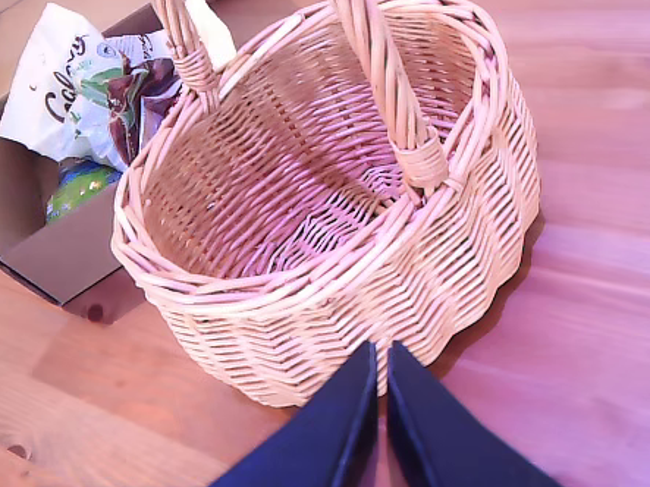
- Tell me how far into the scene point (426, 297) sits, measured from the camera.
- ~303 millimeters
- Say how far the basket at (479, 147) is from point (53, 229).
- ~283 millimeters
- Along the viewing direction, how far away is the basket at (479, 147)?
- ~279 millimeters
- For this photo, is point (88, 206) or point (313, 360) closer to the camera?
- point (313, 360)
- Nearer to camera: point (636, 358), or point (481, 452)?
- point (481, 452)
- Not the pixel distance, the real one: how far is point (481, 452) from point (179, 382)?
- ~350 millimeters
